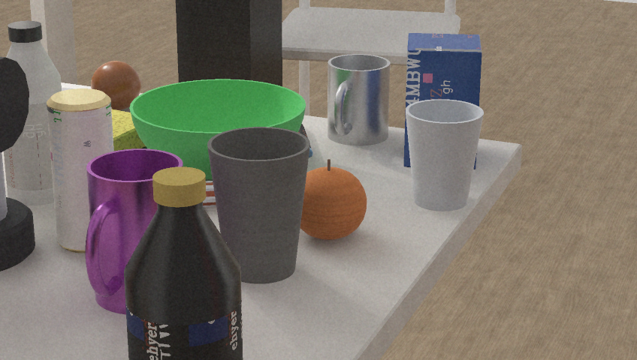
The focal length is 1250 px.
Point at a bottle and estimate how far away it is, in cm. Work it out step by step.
Pixel: (182, 279)
Endpoints: (126, 265), (238, 262)
Apparent span = √((238 - 126)² + (265 - 262)²) = 112 px
Real span ≈ 6.5 cm
Distance = focal length × real span / apparent span = 1250 × 6.5 / 112 = 72.5 cm
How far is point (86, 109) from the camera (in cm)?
102.5
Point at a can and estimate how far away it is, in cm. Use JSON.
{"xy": [70, 156], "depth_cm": 103.8}
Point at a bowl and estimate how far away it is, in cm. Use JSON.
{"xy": [210, 115], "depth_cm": 132.8}
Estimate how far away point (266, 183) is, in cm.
97.8
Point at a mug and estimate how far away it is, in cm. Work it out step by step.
Pixel: (358, 99)
Endpoints: (327, 99), (388, 99)
Apparent span = 388 - 327 = 61 px
Real span ≈ 6.5 cm
Distance = focal length × real span / apparent span = 1250 × 6.5 / 61 = 133.2 cm
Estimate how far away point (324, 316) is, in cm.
96.7
